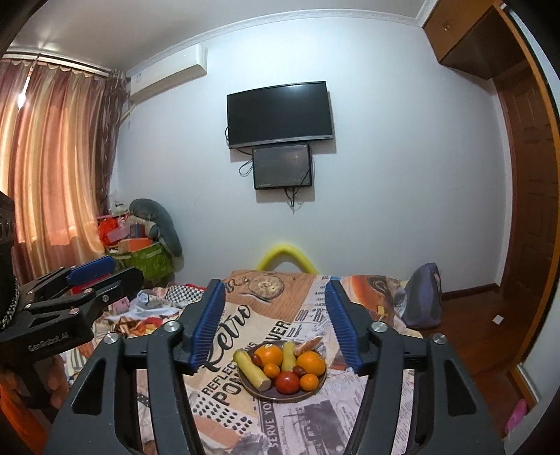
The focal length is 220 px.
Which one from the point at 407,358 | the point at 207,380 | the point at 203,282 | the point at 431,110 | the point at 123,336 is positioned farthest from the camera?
the point at 203,282

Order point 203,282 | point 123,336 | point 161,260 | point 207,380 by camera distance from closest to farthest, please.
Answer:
point 207,380
point 123,336
point 161,260
point 203,282

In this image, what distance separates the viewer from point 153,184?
1695mm

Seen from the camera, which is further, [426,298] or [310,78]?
[310,78]

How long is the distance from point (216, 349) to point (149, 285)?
1161 millimetres

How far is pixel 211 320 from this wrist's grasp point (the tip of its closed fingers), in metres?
0.044

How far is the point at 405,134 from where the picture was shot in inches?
47.71

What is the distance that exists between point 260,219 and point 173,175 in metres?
0.843

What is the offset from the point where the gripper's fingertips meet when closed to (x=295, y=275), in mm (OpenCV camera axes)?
(86, 139, 735)

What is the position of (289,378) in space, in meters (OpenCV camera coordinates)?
(0.030, 0.283, 0.348)

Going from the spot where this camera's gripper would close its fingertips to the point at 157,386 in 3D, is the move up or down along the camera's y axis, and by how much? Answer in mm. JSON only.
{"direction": "down", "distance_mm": 19}

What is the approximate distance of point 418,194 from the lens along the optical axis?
4.193 feet

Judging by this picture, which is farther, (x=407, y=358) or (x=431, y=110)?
(x=431, y=110)

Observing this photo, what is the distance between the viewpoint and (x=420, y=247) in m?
1.348

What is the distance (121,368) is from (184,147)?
1.815 metres

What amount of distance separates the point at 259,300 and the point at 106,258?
58.4 cm

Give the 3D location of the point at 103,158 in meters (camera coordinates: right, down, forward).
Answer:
(-1.617, -0.699, 1.497)

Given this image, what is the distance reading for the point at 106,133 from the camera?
1443 millimetres

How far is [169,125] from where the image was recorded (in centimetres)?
156.2

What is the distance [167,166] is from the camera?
163.4 centimetres

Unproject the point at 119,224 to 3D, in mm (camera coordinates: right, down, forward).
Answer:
(-1329, -61, 1531)

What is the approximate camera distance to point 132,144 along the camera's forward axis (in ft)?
5.496

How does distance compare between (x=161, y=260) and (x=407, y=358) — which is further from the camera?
(x=161, y=260)

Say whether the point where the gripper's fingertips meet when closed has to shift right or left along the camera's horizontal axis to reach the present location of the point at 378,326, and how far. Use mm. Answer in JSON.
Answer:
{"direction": "right", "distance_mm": 47}

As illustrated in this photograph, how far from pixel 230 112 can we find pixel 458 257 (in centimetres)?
210.8

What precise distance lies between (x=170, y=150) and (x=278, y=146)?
0.947 meters

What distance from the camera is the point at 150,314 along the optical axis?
73.5cm
